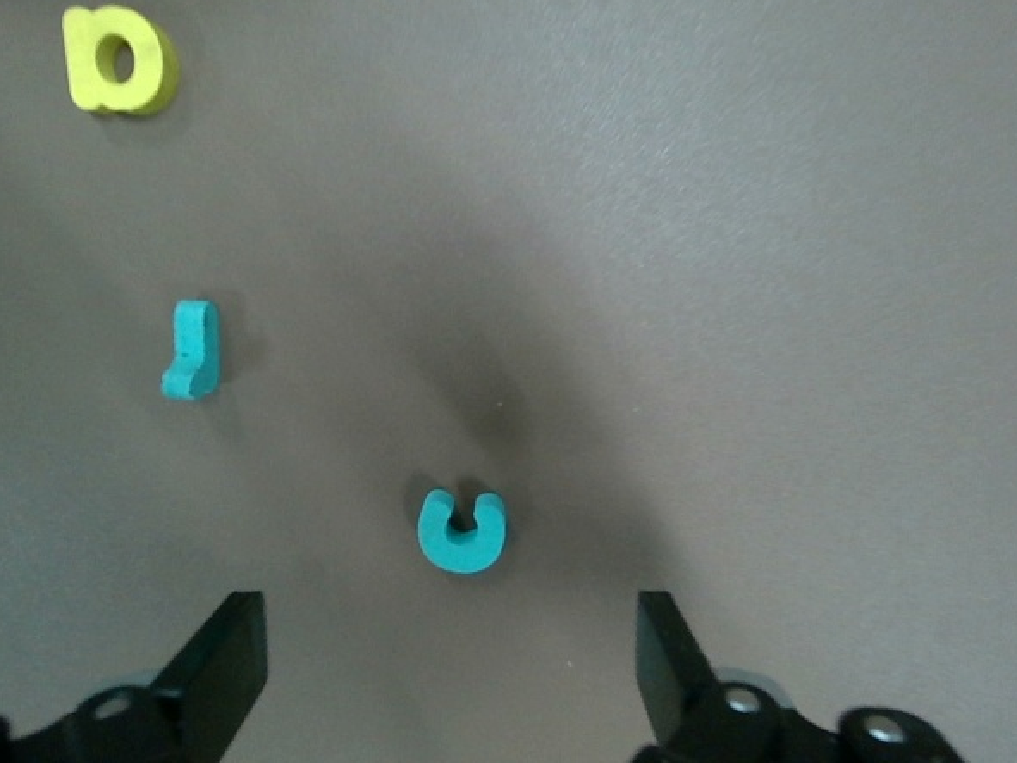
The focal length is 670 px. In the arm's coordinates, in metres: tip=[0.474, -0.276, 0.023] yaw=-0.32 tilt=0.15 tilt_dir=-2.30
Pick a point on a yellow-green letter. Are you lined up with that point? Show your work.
Yellow-green letter: at (97, 35)
Where the gripper would land: (461, 563)
Error right in the picture ≈ -0.089 m
Error up in the picture ≈ 0.140 m
Picture right, in the arm's axes = (cos(yaw), sin(yaw)) = (cos(-0.32), sin(-0.32)) = (0.949, -0.315)
Picture up, in the arm's axes = (-sin(yaw), cos(yaw)) = (0.315, 0.949)
Move = error right × picture right + error up × picture up = -0.089 × (0.949, -0.315) + 0.140 × (0.315, 0.949) = (-0.040, 0.161) m
New position = tip + move = (0.474, -0.276) + (-0.040, 0.161) = (0.434, -0.115) m
Distance to move = √((-0.040)² + 0.161²) = 0.166 m
Lined up (within 0.02 m)? 0.166 ≥ 0.02, so no
